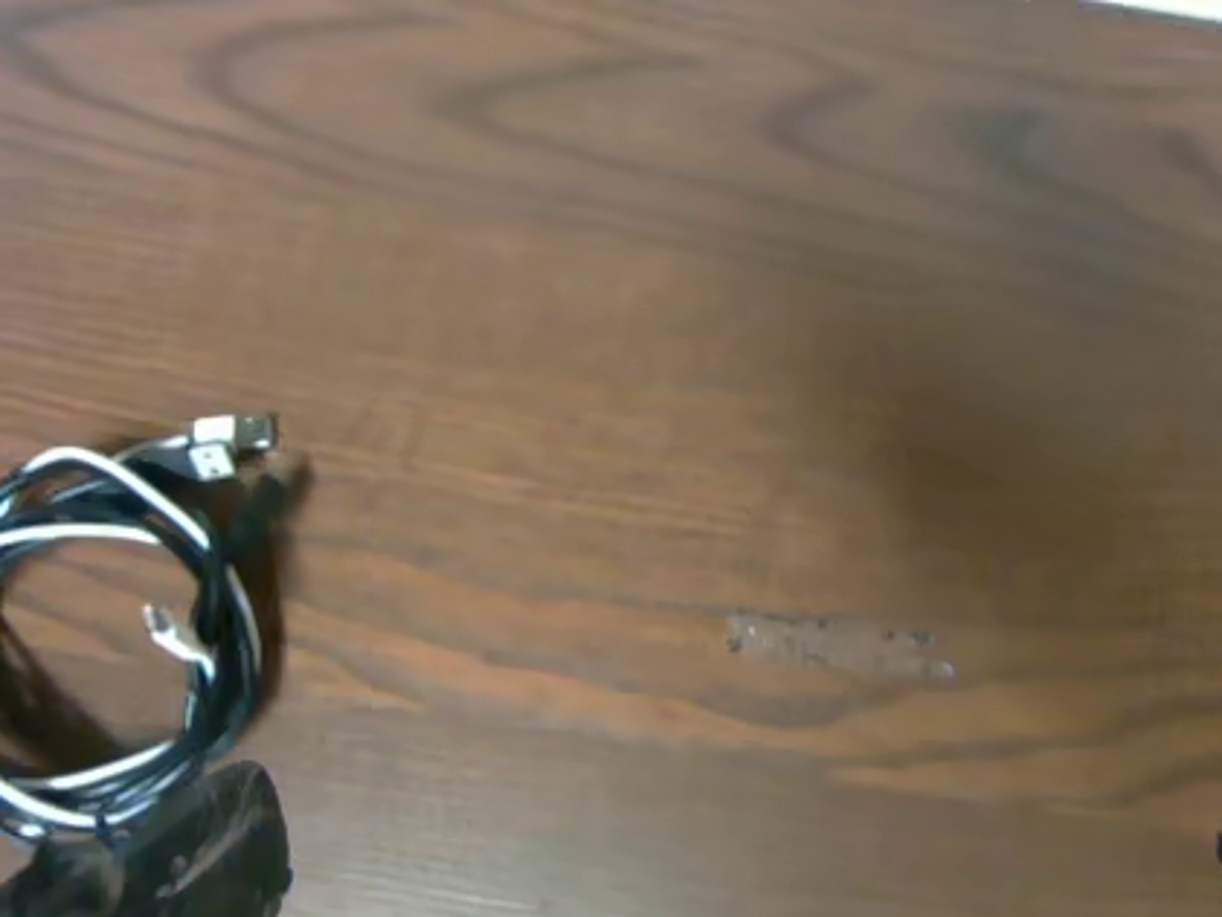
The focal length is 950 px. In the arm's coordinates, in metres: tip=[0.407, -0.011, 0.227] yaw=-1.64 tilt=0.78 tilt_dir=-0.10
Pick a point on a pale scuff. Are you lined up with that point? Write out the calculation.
Pale scuff: pixel (822, 639)
Going straight down, the gripper lands at: (724, 860)
Gap right in the image ~ 0.034 m
Gap up in the image ~ 0.074 m
Image right, in the arm's axes = (cos(yaw), sin(yaw)) = (cos(-1.64), sin(-1.64)) = (-0.069, -0.998)
Image up, in the arm's axes = (-sin(yaw), cos(yaw)) = (0.998, -0.069)
Move = gap right * image right + gap up * image up = 0.034 * (-0.069, -0.998) + 0.074 * (0.998, -0.069) = (0.072, -0.039) m
Target = tip + move = (0.407, -0.011) + (0.072, -0.039) = (0.479, -0.050) m
Length of the move = sqrt(0.072**2 + (-0.039)**2) = 0.082 m
Lined up (within 0.02 m)? 0.082 >= 0.02, so no
